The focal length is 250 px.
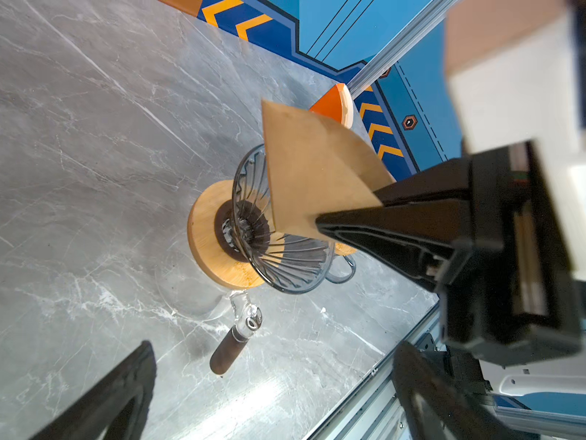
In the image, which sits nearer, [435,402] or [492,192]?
[435,402]

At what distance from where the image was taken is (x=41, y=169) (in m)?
0.239

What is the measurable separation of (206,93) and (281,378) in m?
0.445

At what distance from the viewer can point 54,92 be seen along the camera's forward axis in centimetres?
27.0

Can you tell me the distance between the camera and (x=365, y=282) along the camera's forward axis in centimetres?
54.1

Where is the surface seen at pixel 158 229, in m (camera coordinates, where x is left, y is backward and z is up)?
(0.170, -0.298, -0.011)

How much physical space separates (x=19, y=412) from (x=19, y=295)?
0.087 metres

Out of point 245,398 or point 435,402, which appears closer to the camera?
point 435,402

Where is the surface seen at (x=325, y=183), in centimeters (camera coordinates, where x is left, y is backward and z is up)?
(-1.9, -14.7, 2.0)

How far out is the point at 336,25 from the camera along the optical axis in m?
0.666

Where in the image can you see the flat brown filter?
[313,168]

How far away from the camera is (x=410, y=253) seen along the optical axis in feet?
0.507

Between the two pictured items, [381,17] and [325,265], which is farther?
[381,17]

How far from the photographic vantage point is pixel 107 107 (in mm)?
304

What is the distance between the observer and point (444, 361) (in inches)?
19.44

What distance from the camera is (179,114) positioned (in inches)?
14.76

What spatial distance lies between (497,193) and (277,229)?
13.5 cm

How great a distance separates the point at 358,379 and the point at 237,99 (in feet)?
1.727
